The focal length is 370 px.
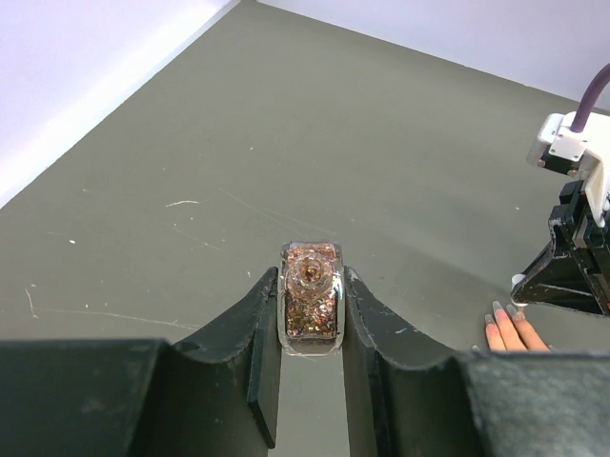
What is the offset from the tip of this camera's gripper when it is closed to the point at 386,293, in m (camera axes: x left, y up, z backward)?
(-0.083, -0.051, -0.258)

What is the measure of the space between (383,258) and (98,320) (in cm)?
32.0

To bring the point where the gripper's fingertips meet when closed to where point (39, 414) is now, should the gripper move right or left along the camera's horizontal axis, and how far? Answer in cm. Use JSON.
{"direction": "left", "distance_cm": 2.3}

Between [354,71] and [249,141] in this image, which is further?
[354,71]

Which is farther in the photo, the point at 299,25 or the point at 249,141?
the point at 299,25

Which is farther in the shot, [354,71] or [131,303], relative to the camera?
[354,71]

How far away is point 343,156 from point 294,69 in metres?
0.201

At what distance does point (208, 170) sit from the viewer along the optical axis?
0.499 meters

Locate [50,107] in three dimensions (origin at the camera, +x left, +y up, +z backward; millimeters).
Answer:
(353, 167, -502)

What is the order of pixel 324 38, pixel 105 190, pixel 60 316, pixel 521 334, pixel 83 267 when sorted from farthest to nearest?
pixel 324 38 → pixel 105 190 → pixel 83 267 → pixel 60 316 → pixel 521 334

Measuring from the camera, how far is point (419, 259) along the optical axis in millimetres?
427

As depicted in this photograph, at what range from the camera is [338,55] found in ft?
2.036

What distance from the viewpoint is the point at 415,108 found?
0.553m

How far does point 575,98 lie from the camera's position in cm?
56.9

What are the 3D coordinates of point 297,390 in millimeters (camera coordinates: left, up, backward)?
(12, -156, -358)

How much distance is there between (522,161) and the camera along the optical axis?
1.638 feet

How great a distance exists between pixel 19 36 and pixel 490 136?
0.612m

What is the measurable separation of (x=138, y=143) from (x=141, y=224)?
0.460ft

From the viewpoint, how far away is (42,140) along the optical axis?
1.666 feet

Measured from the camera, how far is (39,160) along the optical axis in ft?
1.664

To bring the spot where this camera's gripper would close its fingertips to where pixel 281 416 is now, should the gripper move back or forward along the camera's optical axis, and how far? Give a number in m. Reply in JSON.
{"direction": "forward", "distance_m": 0.198}

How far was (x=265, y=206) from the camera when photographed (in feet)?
1.535

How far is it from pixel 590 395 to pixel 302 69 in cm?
63.4

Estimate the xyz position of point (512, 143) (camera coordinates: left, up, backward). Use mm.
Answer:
(-283, 120, -516)

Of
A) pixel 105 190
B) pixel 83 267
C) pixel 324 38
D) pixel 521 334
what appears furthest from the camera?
pixel 324 38

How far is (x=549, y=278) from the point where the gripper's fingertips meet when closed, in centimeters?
26.8

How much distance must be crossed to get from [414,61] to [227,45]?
0.319 metres
